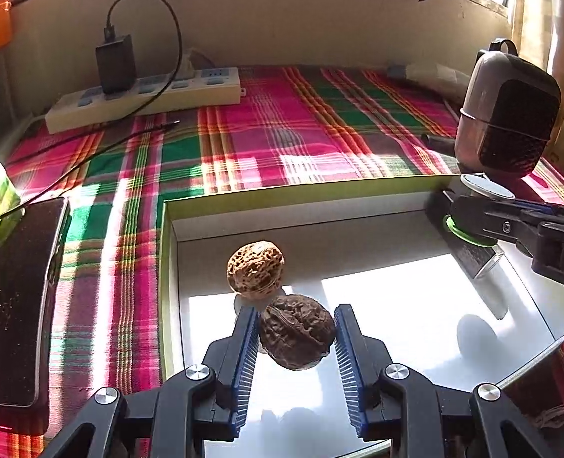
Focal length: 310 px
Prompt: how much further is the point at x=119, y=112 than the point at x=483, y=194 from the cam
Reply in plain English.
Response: It's 17.2 centimeters farther away.

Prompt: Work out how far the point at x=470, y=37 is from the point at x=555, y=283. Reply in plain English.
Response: Around 54.4 centimeters, point to point.

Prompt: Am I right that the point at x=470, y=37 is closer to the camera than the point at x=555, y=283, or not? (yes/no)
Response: No

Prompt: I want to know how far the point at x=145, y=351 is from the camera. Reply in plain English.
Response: Roughly 14.1 centimeters.

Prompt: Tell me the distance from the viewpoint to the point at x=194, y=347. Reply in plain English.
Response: The point at x=194, y=347 sits about 14.3 centimeters away.

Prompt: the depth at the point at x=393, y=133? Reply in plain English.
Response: 31.6 centimeters from the camera.

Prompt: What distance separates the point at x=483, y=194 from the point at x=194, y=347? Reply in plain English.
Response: About 16.7 centimeters apart.

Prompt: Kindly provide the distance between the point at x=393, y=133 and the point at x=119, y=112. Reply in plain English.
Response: About 31.5 centimeters, straight-line.

